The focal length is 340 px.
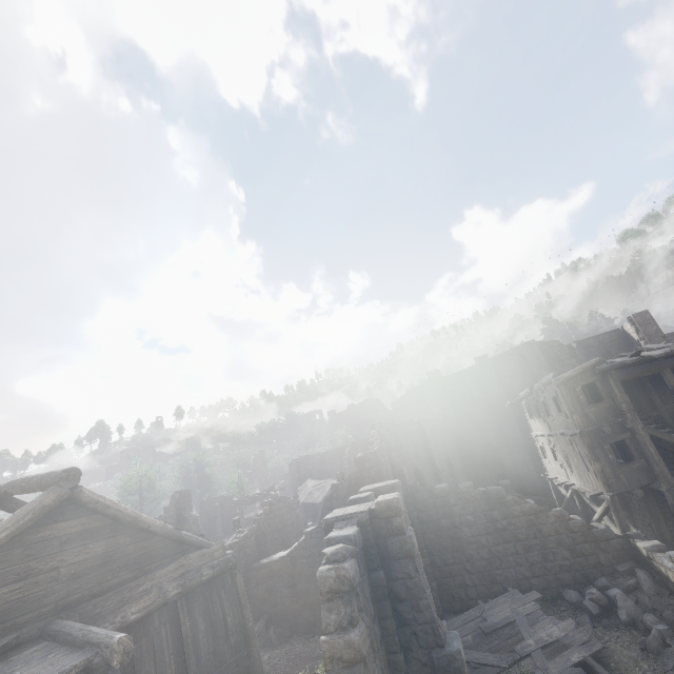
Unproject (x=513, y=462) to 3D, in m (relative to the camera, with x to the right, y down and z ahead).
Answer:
(15.97, 11.40, 30.52)

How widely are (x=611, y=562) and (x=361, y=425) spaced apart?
49.3 meters

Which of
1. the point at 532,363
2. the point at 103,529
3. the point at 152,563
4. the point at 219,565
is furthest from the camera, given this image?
the point at 532,363

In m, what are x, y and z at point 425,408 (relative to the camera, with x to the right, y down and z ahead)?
(14.52, 11.60, 55.00)

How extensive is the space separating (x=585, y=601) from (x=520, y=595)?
2.25 metres

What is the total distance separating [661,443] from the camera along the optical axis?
54.9 feet

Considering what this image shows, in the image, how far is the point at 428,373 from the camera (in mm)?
35438

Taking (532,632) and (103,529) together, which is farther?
(532,632)

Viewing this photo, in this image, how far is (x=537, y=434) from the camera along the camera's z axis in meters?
23.2

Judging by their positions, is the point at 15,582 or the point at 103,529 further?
the point at 103,529

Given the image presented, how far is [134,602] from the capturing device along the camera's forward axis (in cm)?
802

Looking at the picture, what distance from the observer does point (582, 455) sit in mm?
16766

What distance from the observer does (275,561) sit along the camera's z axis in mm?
18281

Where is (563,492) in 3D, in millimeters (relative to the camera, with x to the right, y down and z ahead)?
(14763, 10105, 21922)

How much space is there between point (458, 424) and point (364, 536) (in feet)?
88.5

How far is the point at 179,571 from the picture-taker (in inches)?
361

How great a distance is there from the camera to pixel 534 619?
40.2 feet

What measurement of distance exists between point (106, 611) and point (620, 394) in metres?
20.9

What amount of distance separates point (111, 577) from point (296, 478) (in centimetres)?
3487

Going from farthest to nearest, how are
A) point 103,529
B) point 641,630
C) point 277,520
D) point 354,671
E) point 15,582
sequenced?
point 277,520 → point 641,630 → point 103,529 → point 15,582 → point 354,671

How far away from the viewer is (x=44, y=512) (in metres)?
7.10

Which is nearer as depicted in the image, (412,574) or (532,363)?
(412,574)

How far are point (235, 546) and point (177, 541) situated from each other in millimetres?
11620
